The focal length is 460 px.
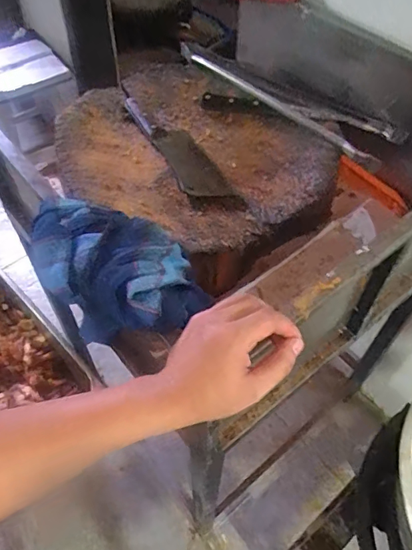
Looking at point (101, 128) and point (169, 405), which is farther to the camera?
point (101, 128)

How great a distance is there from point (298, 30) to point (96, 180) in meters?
0.55

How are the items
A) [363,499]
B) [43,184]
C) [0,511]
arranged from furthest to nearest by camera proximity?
[363,499], [43,184], [0,511]

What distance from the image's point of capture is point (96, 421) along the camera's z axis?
37.7cm

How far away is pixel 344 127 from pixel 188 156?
0.31 m

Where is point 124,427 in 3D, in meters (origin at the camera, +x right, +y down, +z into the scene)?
(-0.068, 0.127, 0.381)

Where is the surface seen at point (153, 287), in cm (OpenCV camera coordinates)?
(-5.1, 1.3, 44.3)

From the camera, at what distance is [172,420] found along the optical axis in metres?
0.39

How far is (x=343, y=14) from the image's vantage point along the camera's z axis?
92.4cm

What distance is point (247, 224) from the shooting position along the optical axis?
786mm

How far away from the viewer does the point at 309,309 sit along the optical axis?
47.5 centimetres

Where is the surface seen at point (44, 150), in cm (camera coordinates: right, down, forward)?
(-76.9, -59.0, 218.3)

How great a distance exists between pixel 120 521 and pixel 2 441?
1.01 m

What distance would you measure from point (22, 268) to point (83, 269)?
1.33 m

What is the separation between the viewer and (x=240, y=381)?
1.233ft

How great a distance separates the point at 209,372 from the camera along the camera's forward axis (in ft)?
1.23

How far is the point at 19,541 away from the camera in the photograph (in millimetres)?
1189

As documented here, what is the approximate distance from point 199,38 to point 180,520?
2.41 metres

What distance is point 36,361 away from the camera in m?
1.07

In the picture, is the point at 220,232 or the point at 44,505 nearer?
the point at 220,232

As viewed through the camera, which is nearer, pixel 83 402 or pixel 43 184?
pixel 83 402

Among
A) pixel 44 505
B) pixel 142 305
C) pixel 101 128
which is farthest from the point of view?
pixel 44 505

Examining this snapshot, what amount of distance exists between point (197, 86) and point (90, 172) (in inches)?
13.69
